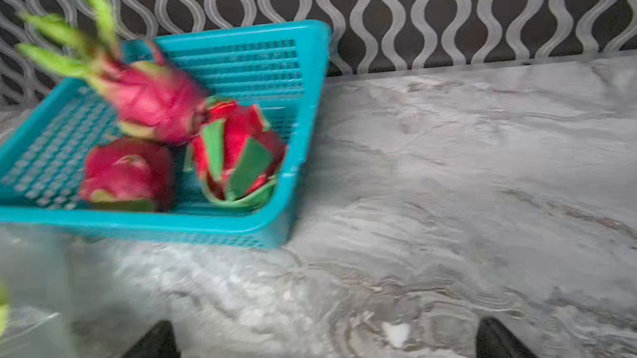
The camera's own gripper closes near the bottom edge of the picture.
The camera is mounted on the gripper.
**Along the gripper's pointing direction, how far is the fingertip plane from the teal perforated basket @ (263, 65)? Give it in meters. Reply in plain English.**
The forward distance from the fingertips along the tool axis to the teal perforated basket @ (263, 65) is 0.396 meters.

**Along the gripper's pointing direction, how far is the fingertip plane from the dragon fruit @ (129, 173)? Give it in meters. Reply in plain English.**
The forward distance from the fingertips along the tool axis to the dragon fruit @ (129, 173) is 0.240 meters.

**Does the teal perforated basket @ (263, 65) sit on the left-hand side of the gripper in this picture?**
yes

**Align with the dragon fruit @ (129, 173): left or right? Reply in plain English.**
Horizontally, the dragon fruit @ (129, 173) is offset from the gripper to the left.

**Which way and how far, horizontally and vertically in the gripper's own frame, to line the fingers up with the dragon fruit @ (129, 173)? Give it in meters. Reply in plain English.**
To center the dragon fruit @ (129, 173) on the tool axis, the gripper moves 0.208 meters left and 0.093 meters down.

